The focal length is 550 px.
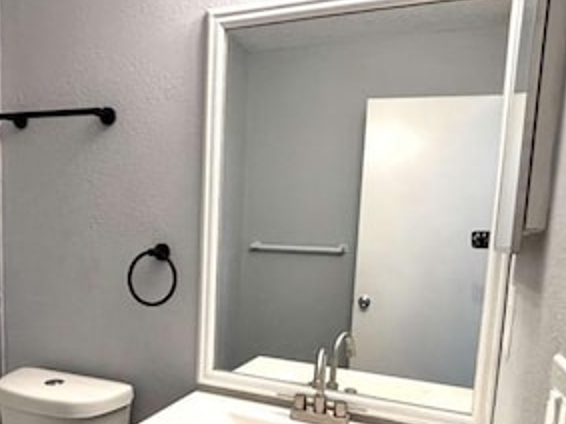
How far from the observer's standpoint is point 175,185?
5.16 feet

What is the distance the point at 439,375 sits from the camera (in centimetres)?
136

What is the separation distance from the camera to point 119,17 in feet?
5.40

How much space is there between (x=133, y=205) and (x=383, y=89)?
762 millimetres

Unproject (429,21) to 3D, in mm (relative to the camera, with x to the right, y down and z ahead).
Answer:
(326, -427, 1385)

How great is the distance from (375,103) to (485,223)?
0.39m

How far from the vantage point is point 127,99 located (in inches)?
64.3

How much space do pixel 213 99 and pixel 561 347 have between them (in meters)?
1.15

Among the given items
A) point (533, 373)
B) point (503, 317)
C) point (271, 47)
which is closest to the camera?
point (533, 373)

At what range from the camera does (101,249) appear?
5.40ft

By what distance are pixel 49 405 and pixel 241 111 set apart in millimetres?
972

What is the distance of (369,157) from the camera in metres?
1.43

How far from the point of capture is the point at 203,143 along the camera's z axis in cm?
154

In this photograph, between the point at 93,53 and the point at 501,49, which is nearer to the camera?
the point at 501,49

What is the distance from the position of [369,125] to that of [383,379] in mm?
645

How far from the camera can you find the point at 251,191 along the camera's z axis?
4.96 ft

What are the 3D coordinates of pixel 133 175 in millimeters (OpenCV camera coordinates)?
(-450, -102, 1618)

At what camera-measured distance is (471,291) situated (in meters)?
1.33

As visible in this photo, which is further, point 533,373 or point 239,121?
point 239,121

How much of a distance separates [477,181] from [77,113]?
1.13m

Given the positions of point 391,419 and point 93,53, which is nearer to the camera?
point 391,419

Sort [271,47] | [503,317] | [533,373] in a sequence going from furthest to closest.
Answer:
1. [271,47]
2. [503,317]
3. [533,373]

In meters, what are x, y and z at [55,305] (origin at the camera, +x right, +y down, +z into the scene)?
(-0.75, 0.30, 1.70)
